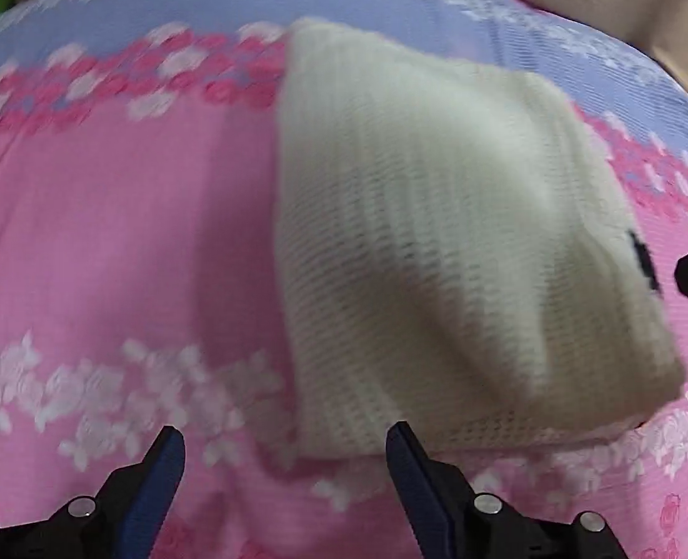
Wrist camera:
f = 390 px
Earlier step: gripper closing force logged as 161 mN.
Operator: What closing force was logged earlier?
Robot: 161 mN
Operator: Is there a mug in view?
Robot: No, there isn't.
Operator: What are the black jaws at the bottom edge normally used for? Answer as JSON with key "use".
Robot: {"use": "gripping objects"}
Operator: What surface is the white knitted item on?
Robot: A pink floral fabric
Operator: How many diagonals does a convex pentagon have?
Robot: Five
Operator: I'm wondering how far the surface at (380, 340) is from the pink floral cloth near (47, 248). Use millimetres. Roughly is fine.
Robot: It's about 210 mm.
